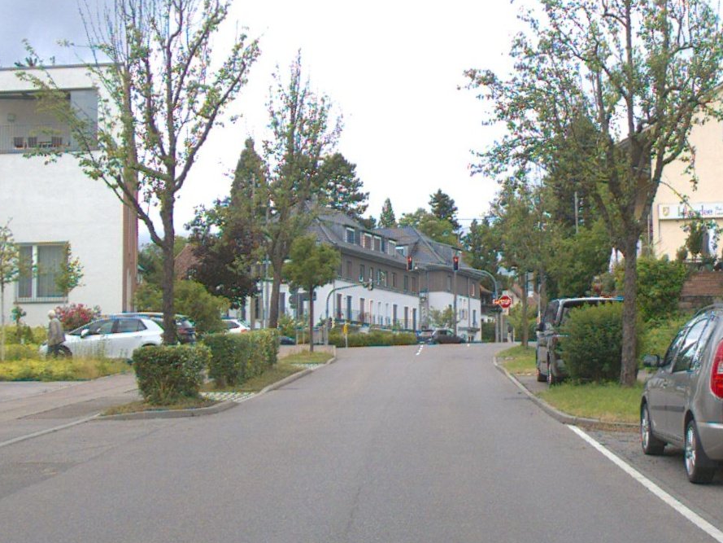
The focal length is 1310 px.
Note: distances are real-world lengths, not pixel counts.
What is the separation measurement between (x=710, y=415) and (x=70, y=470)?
6.91m

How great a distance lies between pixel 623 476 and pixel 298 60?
2771cm

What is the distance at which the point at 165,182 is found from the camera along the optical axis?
73.3ft

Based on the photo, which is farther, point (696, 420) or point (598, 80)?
point (598, 80)

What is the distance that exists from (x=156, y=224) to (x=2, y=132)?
128 feet

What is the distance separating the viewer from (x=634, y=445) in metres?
15.9

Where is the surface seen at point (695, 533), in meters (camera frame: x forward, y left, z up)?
(9.37, -2.43, -1.81)

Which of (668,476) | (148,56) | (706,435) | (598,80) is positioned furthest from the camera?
(598,80)

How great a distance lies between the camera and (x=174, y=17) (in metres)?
22.8

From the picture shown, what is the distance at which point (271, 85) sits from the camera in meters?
39.2

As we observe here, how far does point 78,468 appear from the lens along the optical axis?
47.4 ft

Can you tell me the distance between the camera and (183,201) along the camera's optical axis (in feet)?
73.8

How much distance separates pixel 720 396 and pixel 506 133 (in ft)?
36.3

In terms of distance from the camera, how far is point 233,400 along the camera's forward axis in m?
26.3

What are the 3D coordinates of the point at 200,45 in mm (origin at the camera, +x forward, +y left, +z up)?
(22496, 2700, 3617)

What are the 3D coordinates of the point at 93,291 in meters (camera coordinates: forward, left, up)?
(54.31, 10.85, -0.78)

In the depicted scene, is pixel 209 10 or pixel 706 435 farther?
pixel 209 10

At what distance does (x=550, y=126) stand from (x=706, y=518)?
1217cm

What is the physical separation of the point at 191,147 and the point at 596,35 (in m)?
7.63

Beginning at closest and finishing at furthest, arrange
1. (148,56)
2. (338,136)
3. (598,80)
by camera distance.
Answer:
1. (148,56)
2. (598,80)
3. (338,136)

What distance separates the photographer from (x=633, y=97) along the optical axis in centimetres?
2326

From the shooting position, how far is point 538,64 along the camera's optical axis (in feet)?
83.4
